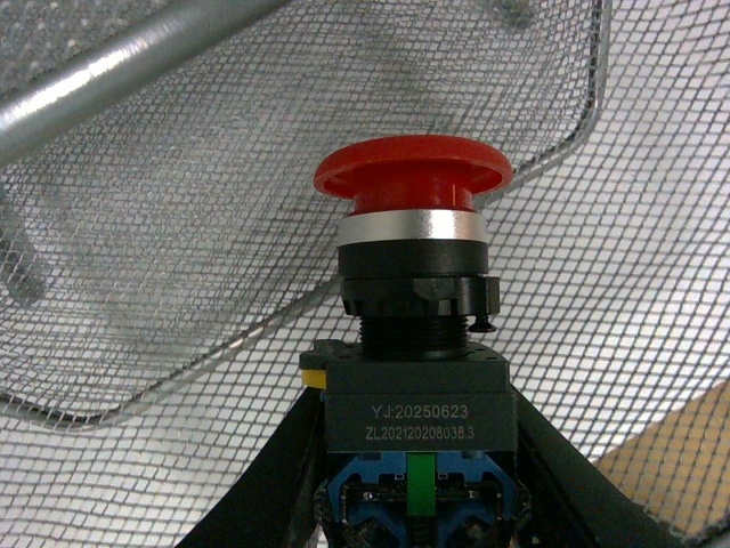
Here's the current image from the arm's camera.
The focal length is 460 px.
Question: please estimate depth for the button @ (x=413, y=344)
No need to be exact.
Answer: 77 mm.

Question: At what distance from the camera does the surface at (x=444, y=295) appear? No need to be exact.
Answer: 75 mm.

Question: The surface at (x=505, y=183) is less than 200 mm from camera, true? Reply YES or NO.
Answer: YES.

Question: I'd like the distance from the camera to the surface at (x=432, y=494). No need to be exact.
Answer: 74 mm.

Question: In this picture, how far from the camera is the surface at (x=215, y=513)? No need to be exact.
Answer: 63 mm.

